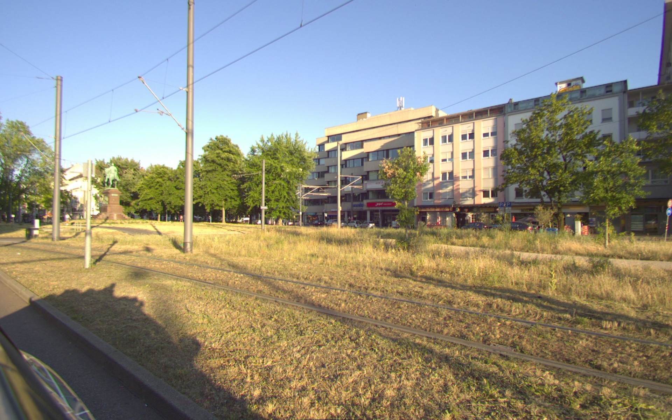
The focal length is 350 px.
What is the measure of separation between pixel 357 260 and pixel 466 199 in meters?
45.2

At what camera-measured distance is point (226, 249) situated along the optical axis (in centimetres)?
1823

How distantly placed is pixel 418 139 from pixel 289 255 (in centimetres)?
4857

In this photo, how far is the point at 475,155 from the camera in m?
52.6

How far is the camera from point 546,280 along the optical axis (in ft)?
27.8

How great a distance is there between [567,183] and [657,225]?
21.6 metres

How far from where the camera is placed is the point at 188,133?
15241mm

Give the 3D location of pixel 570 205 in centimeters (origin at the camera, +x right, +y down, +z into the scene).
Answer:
(3049, -42, 4437)

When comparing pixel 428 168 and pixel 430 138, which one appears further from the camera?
pixel 430 138

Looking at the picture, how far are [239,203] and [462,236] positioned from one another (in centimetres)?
5311

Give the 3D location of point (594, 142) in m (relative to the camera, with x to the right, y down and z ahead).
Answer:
(26.22, -6.39, 34.79)

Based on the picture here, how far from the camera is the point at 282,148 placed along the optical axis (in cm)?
6093

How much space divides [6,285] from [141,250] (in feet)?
33.9

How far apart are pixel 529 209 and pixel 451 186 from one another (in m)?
11.5

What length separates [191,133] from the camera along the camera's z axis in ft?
49.8

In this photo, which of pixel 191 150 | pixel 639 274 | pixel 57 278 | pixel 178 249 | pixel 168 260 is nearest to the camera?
pixel 57 278

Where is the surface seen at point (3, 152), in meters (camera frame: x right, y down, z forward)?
(-67.67, -11.42, 72.13)

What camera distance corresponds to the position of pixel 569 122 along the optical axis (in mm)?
33800

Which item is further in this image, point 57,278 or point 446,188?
point 446,188

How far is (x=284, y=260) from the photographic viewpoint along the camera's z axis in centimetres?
1274

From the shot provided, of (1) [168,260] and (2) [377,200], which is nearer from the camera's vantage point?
(1) [168,260]

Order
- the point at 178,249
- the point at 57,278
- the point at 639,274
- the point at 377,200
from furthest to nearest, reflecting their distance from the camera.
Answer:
the point at 377,200
the point at 178,249
the point at 639,274
the point at 57,278

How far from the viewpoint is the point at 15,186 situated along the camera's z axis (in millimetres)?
77780
